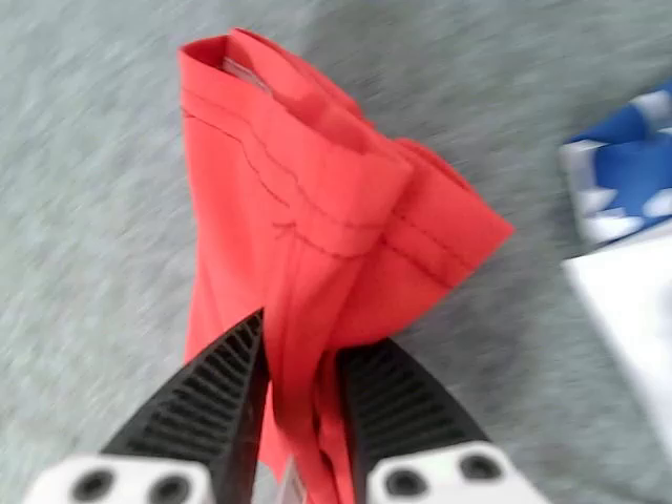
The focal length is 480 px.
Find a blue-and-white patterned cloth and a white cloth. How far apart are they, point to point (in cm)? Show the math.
Blue-and-white patterned cloth: pixel (625, 169), depth ≈ 17.3 cm
White cloth: pixel (630, 305), depth ≈ 16.8 cm
Difference in the image plane ≈ 4.8 cm
Depth difference = 17.3 - 16.8 = 0.5 cm
Straight-line distance = √(difference in the image plane² + depth difference²) = √(4.8² + 0.5²) = 4.8 cm
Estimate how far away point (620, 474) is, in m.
0.20
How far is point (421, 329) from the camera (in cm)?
21.6
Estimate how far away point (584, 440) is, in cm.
20.2
